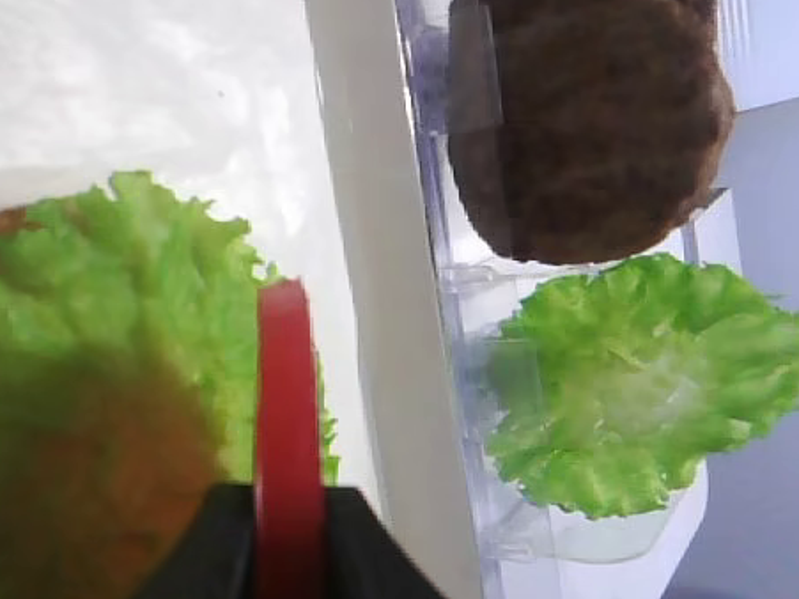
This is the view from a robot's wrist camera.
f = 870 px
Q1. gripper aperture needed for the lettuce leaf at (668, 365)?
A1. 0.109 meters

